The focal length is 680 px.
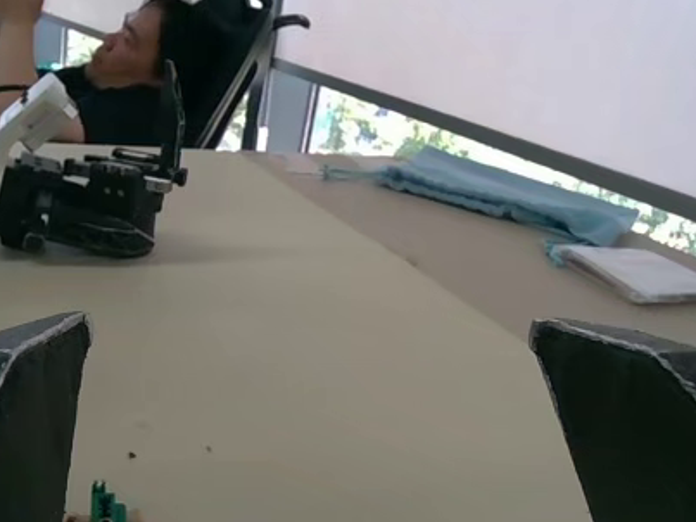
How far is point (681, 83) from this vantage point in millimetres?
984

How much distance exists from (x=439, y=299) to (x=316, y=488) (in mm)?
254

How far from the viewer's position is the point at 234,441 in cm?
30.5

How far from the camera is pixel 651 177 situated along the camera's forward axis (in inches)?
39.18

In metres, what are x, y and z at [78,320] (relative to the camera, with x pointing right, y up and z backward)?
(-0.040, -0.009, -0.098)

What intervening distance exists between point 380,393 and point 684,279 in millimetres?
413

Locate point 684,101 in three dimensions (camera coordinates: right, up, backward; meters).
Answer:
(0.457, 0.218, -0.977)

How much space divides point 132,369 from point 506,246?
17.53 inches

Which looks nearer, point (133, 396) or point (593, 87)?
point (133, 396)

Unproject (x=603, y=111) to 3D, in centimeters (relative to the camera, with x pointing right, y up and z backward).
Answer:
(38.0, 22.4, -106.3)

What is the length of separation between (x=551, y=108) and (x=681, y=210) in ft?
0.910

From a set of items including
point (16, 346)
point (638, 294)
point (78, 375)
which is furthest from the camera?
point (638, 294)

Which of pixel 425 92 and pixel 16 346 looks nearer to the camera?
pixel 16 346

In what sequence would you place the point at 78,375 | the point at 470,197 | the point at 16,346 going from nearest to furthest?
1. the point at 16,346
2. the point at 78,375
3. the point at 470,197

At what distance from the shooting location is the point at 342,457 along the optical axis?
1.027ft

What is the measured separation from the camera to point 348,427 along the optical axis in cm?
33.7

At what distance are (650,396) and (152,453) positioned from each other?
24.4 centimetres

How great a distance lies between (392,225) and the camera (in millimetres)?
680

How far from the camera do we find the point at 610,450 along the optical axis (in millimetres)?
90

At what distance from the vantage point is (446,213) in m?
0.763

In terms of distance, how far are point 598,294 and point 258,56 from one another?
0.873 meters

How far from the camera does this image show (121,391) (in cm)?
32.1

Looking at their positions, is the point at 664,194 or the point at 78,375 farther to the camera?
the point at 664,194
